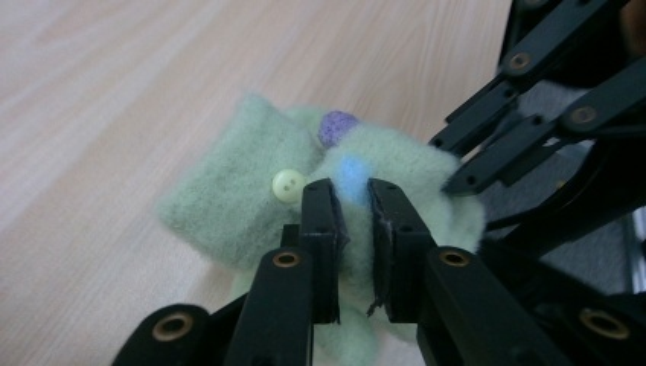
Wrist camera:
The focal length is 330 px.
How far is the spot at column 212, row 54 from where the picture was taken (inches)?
~7.9 in
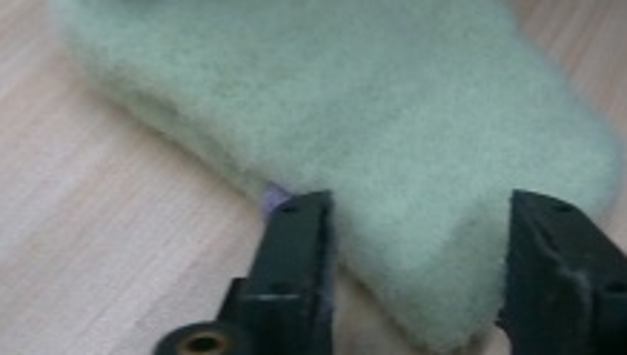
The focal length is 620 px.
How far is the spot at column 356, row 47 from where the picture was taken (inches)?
~4.8 in
